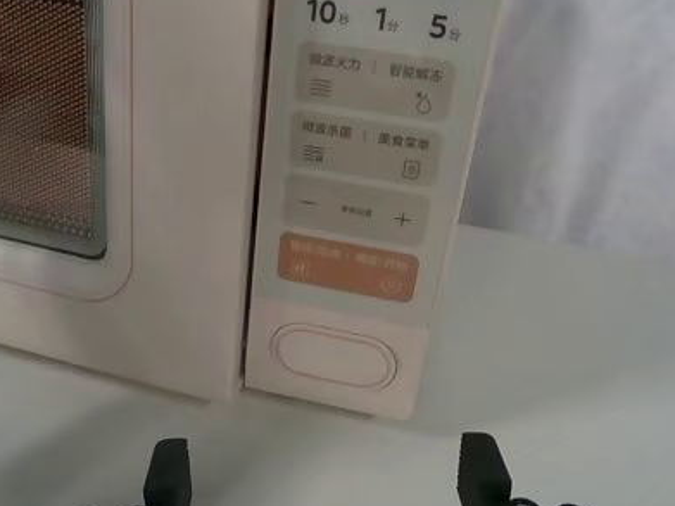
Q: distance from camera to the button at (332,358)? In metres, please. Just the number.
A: 0.309
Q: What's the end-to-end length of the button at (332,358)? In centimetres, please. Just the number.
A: 5.8
